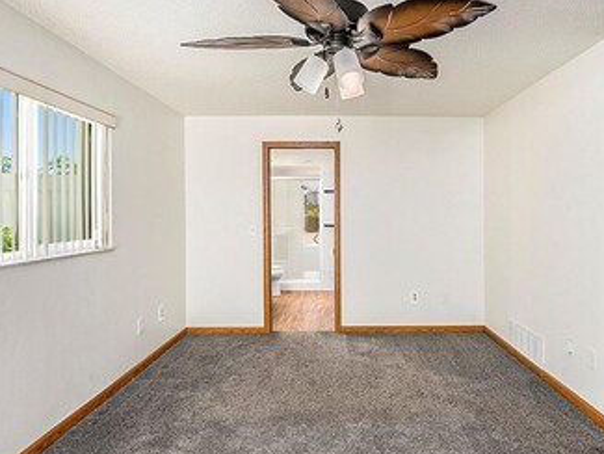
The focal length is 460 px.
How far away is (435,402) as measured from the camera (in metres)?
2.99

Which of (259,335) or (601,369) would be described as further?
(259,335)

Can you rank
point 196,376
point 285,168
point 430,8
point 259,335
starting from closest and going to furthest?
point 430,8 < point 196,376 < point 259,335 < point 285,168

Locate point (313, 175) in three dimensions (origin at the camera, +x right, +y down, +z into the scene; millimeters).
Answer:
(256, -914, 8125)

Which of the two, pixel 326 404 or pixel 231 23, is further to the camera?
pixel 326 404

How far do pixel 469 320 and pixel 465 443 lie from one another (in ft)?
7.86

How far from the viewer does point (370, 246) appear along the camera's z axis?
15.6 feet

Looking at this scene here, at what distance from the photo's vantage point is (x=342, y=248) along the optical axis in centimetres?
478

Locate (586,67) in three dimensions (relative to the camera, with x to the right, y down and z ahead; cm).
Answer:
(179, -100, 270)

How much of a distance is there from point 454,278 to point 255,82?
281 cm

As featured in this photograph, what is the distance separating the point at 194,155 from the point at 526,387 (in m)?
3.71

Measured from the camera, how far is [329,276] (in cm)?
778

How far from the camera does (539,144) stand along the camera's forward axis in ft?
11.1

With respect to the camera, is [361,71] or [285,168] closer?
[361,71]

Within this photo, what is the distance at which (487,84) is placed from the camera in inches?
137

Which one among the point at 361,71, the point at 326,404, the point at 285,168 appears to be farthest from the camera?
the point at 285,168

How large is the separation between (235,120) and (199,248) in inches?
54.3

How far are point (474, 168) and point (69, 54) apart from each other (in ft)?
12.2

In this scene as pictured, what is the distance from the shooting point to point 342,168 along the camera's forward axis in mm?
4739

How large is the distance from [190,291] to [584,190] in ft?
12.3

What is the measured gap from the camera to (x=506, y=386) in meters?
3.23

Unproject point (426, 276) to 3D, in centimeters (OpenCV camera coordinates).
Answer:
(134, 51, 472)

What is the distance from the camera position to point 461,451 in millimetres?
2378
